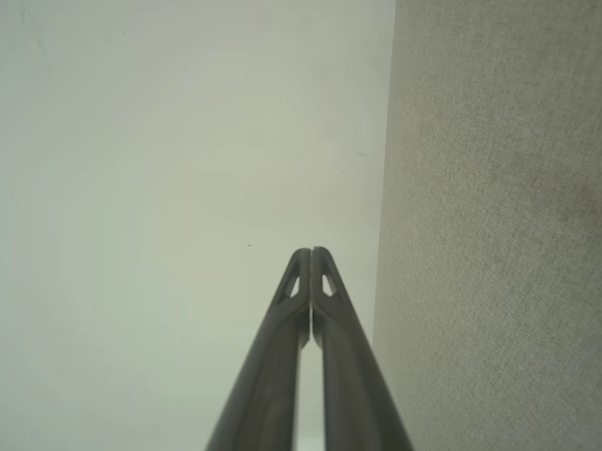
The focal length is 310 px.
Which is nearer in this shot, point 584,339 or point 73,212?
point 584,339

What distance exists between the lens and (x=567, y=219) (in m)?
0.131

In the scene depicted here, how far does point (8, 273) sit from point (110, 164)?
23.7 centimetres

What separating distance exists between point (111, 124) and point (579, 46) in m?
0.460

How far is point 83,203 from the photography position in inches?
16.79

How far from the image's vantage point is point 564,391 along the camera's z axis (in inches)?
5.08

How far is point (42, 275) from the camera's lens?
0.454m

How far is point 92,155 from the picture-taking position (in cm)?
41.5

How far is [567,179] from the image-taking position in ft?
0.428

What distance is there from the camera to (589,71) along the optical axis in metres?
0.119

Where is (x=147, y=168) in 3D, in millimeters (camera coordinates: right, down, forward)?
(-203, -76, 431)

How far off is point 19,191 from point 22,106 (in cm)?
11.0

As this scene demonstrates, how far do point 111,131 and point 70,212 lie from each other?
12.4 centimetres

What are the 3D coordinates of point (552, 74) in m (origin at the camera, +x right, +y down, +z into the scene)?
(0.117, -0.071, 0.137)

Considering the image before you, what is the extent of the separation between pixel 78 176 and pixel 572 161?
19.67 inches

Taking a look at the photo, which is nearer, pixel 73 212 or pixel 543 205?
pixel 543 205

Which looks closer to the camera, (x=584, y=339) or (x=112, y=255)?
(x=584, y=339)

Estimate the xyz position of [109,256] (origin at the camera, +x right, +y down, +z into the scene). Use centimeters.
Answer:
(-27.4, 4.5, 45.7)

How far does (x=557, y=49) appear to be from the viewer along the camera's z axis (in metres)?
0.134

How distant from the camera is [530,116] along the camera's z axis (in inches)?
5.97

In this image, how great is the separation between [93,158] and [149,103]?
100 mm
